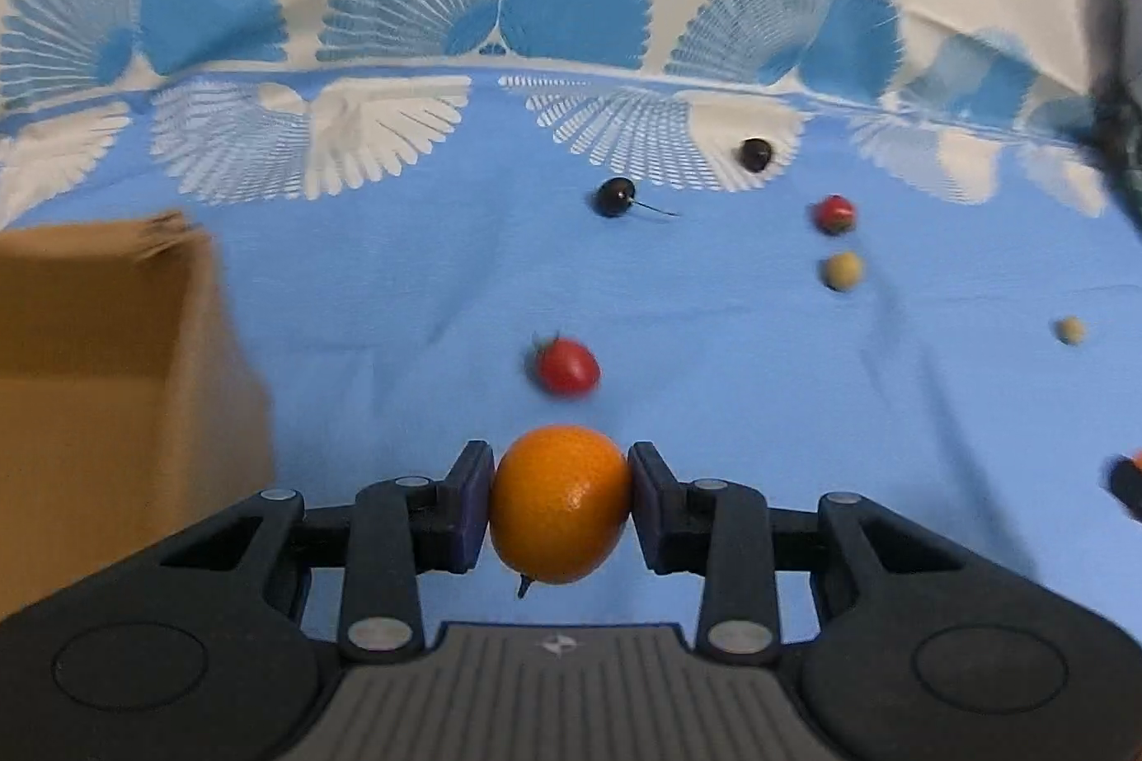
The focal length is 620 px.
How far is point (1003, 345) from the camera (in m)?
0.414
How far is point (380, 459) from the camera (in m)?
0.288
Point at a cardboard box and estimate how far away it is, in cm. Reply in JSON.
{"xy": [96, 410], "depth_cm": 23.7}
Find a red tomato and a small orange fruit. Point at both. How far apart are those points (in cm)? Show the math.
Red tomato: pixel (563, 365), depth ≈ 31.6 cm
Small orange fruit: pixel (559, 506), depth ≈ 12.1 cm
Offset in the image plane ≈ 1.1 cm
Depth offset = 31.6 - 12.1 = 19.5 cm
Distance = sqrt(offset in the image plane^2 + depth offset^2) = sqrt(1.1^2 + 19.5^2) = 19.5 cm
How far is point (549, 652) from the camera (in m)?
0.058
